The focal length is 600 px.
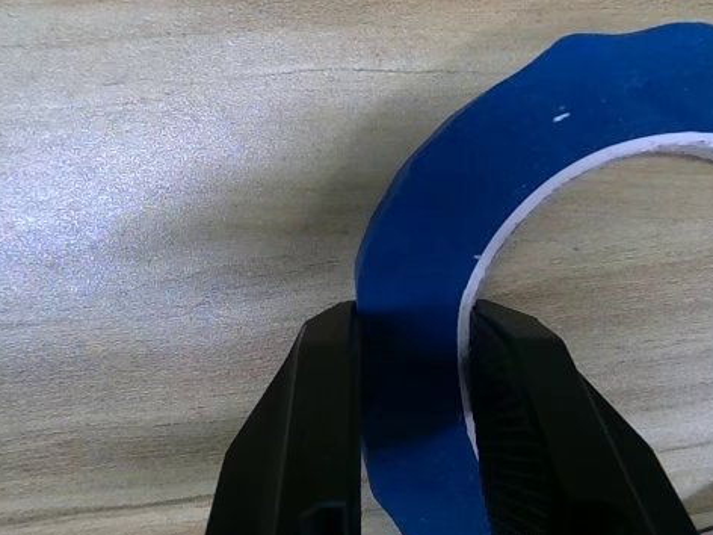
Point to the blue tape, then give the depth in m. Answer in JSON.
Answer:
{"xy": [598, 130], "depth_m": 0.094}

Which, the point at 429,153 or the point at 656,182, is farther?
the point at 656,182

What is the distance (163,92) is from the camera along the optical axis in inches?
4.12

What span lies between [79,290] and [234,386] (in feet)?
0.108

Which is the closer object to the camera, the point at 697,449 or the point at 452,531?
the point at 452,531

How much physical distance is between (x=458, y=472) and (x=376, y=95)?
6.7cm

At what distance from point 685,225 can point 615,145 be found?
0.102 feet

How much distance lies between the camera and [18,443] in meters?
0.107

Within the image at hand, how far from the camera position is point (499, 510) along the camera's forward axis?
0.263ft

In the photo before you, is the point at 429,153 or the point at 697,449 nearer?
the point at 429,153

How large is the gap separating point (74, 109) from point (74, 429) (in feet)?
0.190

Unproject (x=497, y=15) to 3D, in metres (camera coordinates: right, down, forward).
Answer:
(0.026, -0.047, 0.111)

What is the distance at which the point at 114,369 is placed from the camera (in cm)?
10.8

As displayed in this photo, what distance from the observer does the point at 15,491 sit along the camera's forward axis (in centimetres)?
10.8

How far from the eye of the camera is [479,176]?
3.62 inches

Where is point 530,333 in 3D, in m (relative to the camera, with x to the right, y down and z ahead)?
(0.025, 0.009, 0.085)

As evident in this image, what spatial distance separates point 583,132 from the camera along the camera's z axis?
0.094 meters

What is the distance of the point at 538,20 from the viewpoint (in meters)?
0.112
